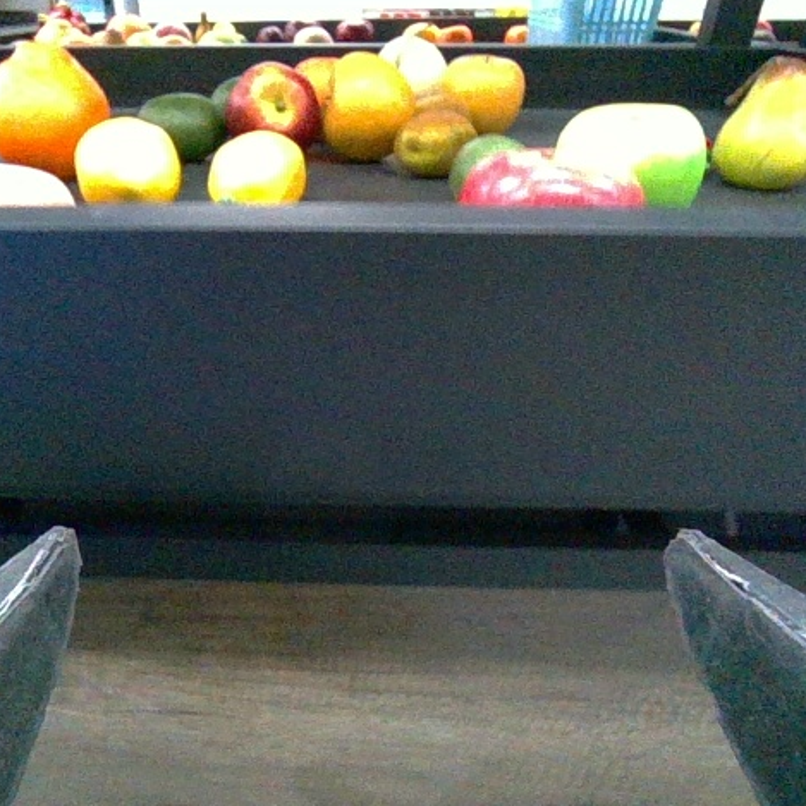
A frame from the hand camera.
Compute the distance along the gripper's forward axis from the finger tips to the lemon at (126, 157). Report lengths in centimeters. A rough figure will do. 41
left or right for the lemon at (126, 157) left
